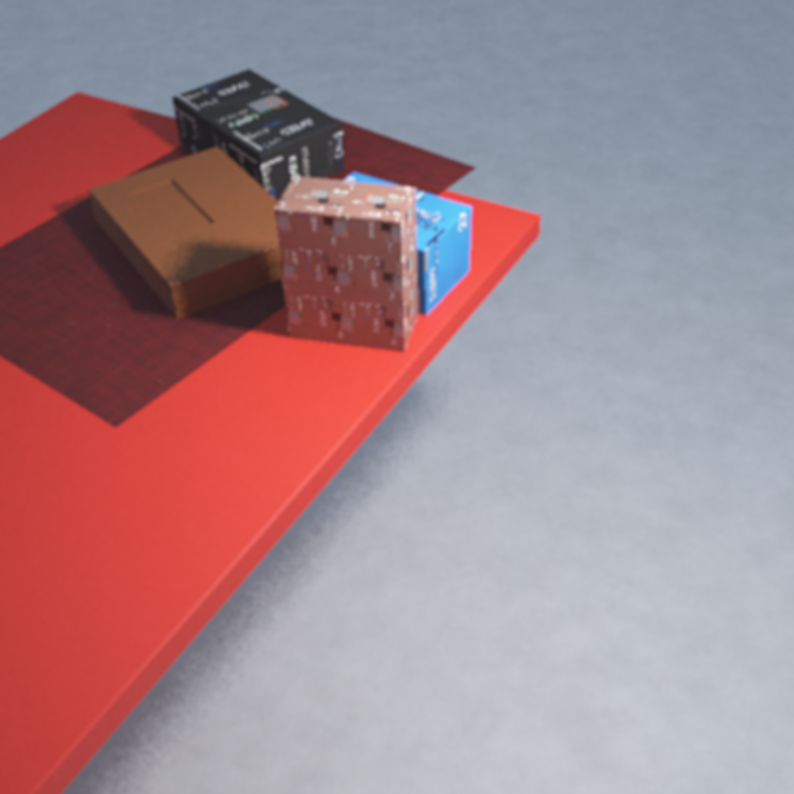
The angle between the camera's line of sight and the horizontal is 41 deg.
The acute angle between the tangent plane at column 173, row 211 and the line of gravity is 90 deg.
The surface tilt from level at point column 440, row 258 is 90 deg.
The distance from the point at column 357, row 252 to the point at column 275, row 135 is 31.8 centimeters.
